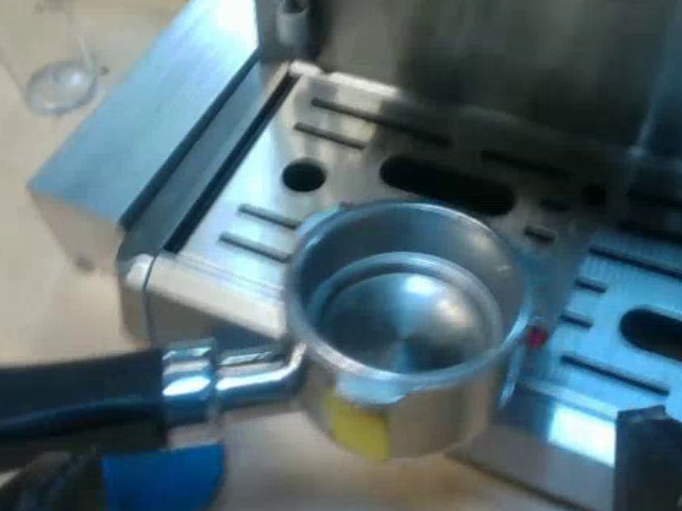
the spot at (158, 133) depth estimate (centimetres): 39.7
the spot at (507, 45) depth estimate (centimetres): 34.7
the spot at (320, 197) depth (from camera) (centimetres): 35.7
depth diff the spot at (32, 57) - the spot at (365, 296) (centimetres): 23.4
